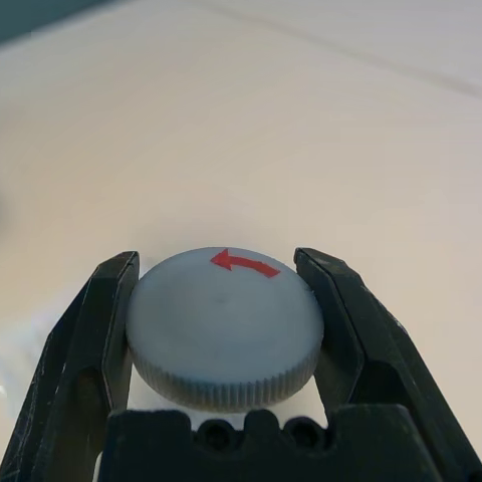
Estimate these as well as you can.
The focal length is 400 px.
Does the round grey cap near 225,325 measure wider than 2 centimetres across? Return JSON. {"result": true}
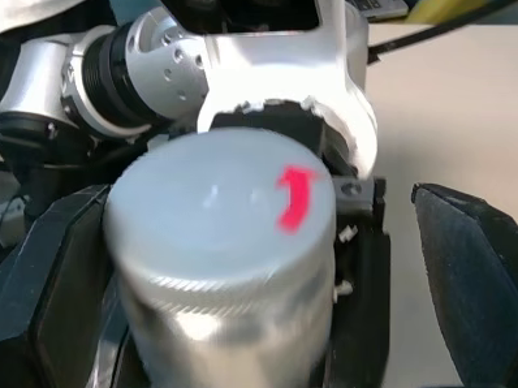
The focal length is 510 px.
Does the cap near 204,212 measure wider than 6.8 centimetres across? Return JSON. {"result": false}
